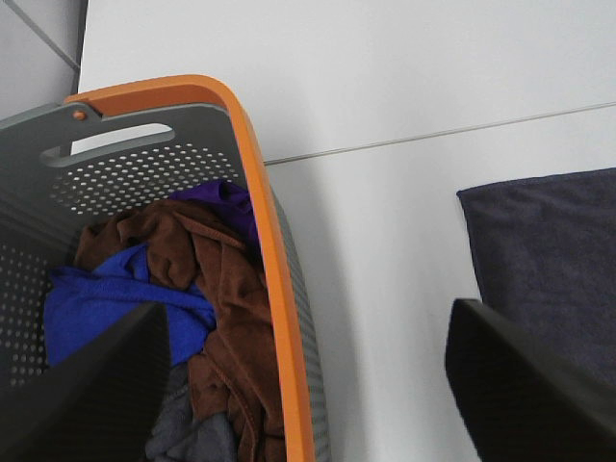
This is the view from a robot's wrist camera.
| range to the orange-rimmed laundry basket located at [259, 192] (cm) | 30.1 |
| distance from the orange-rimmed laundry basket located at [259, 192] to the point at [56, 107] (cm) | 17.5 |
| closer to viewer the point at [551, 447] vs the point at [508, 237] | point at [551, 447] |
| line length the point at [500, 431] to the point at [508, 237] (cm) | 38.8 |
